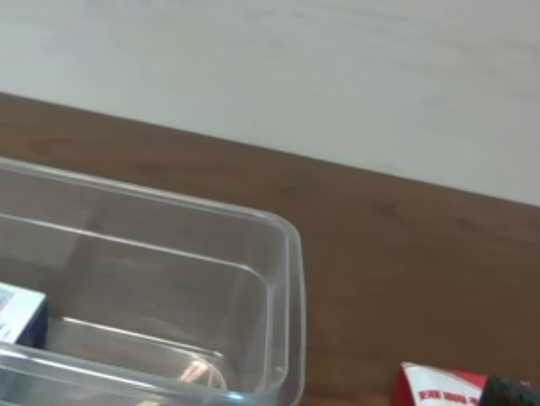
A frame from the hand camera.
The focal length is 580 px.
Which is closer: the spot at column 39, row 387, the spot at column 69, row 155?

The spot at column 39, row 387

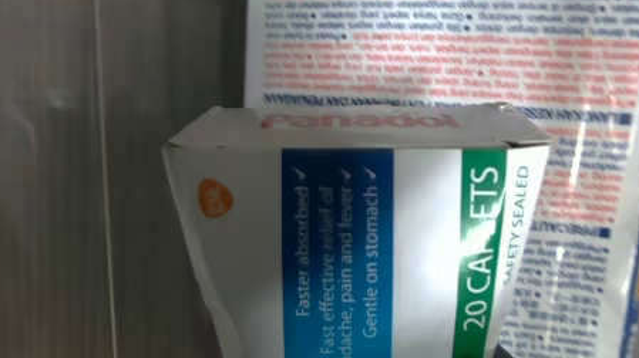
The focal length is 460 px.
Which is closer: the spot at column 77, row 120, the spot at column 248, row 354?

The spot at column 248, row 354

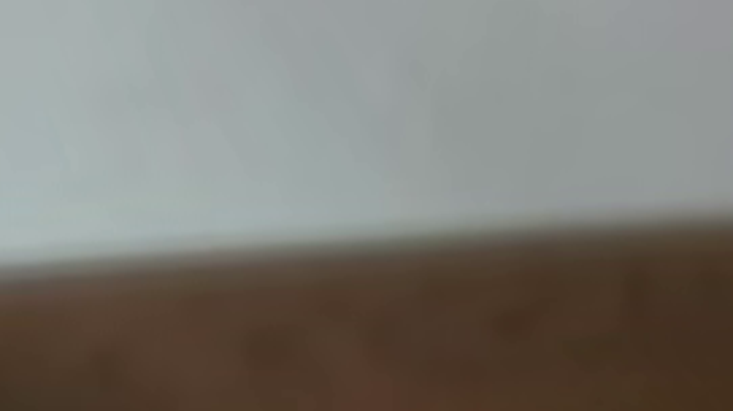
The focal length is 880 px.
Which is closer: the spot at column 536, row 285, the spot at column 109, row 125?

The spot at column 109, row 125

